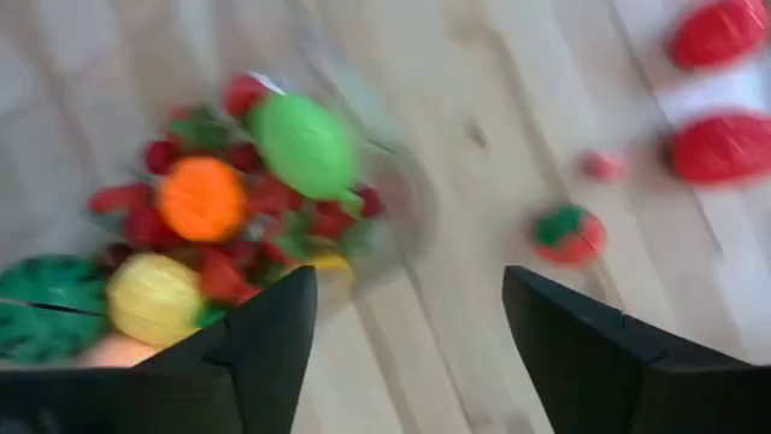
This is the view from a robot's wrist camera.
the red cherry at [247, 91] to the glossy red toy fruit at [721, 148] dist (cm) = 31.4
